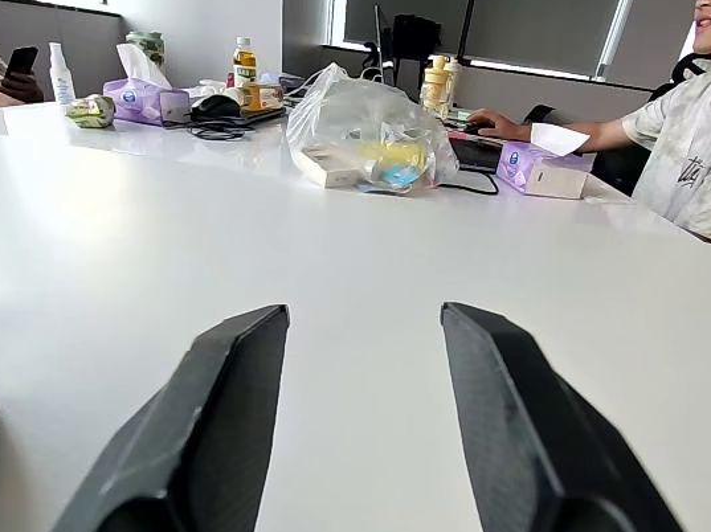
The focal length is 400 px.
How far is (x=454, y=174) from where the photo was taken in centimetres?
65.6

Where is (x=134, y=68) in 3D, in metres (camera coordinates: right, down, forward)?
(-0.435, -0.389, 0.836)

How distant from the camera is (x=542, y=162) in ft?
2.14

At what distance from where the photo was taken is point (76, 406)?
0.620ft

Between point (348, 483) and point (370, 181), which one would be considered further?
point (370, 181)

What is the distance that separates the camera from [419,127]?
2.095 ft

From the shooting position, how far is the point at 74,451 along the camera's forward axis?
6.64 inches

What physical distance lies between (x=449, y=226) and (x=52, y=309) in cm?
38.7

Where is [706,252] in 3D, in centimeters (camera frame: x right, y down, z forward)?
(46.5, -1.9, 51.8)

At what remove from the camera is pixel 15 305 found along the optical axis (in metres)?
0.26

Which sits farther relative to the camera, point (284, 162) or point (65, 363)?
point (284, 162)

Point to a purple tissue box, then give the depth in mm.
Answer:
[544,170], 658 mm

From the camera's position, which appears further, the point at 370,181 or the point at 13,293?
the point at 370,181

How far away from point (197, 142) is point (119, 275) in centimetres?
49.1

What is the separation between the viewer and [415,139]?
2.075 ft

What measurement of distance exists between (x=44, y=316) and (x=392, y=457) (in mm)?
222

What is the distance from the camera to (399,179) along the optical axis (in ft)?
1.93

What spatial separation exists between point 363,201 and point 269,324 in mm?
460
